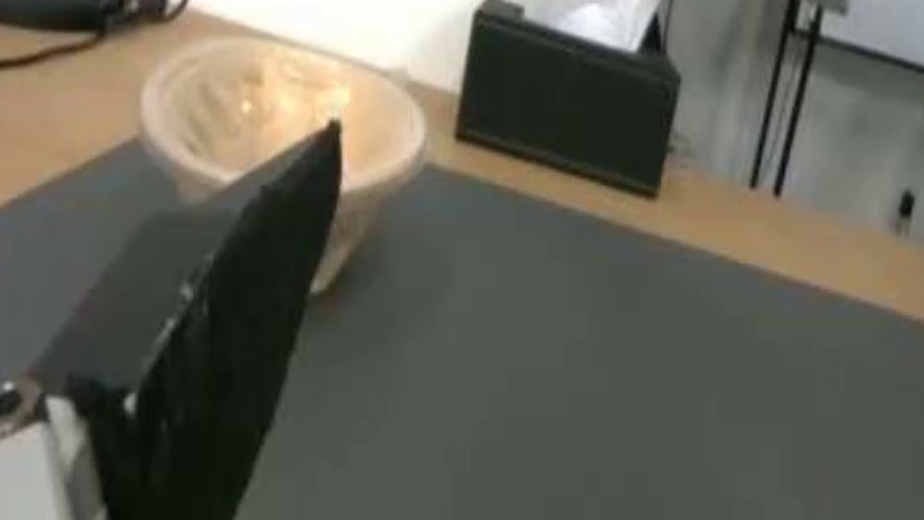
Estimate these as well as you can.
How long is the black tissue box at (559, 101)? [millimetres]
191 mm

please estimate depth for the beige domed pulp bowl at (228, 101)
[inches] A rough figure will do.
19 in

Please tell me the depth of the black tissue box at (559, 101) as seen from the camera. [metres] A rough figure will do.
0.72 m

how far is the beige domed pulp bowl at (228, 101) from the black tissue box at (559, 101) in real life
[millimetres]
311 mm

